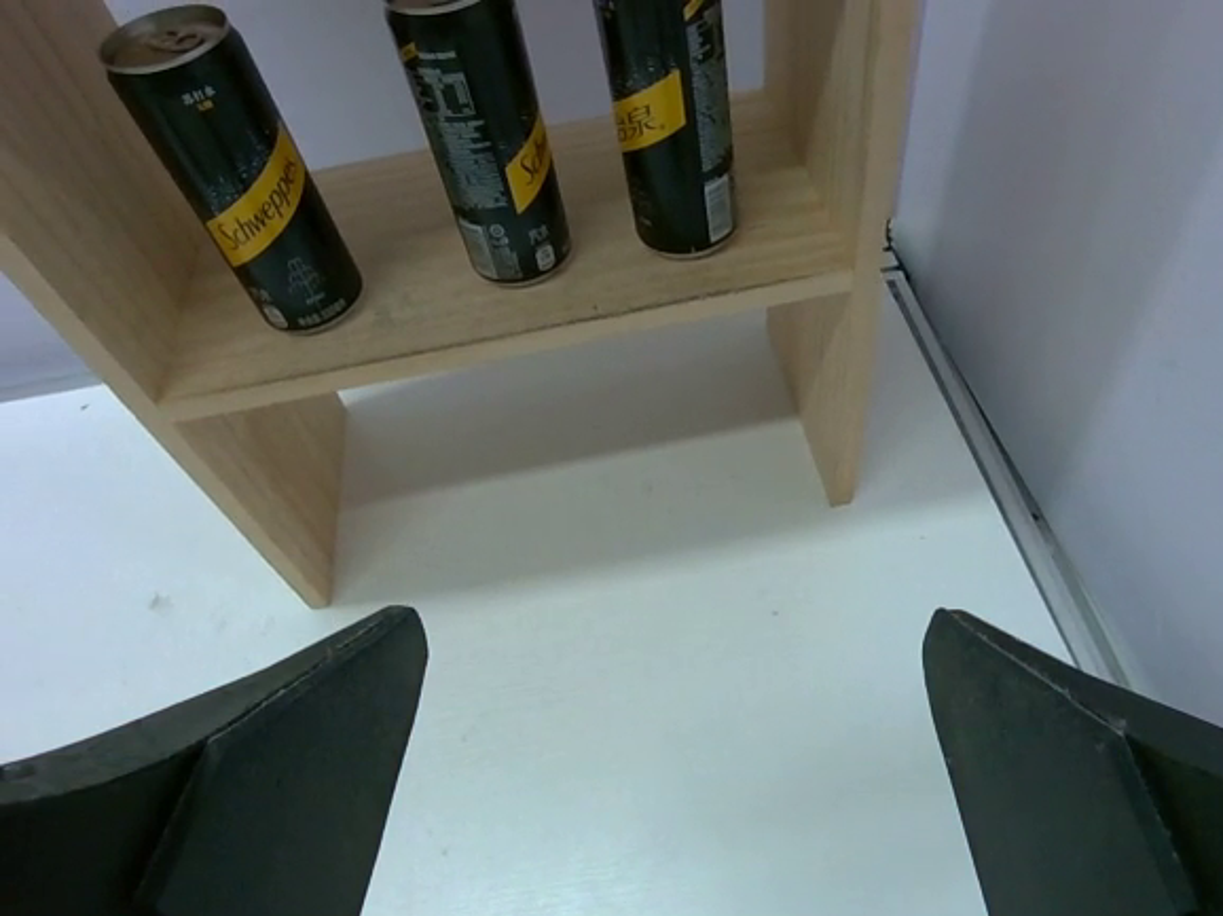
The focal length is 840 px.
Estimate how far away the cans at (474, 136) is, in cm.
39.1
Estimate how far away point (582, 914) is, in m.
0.46
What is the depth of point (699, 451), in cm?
63.7
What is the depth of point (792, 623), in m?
0.55
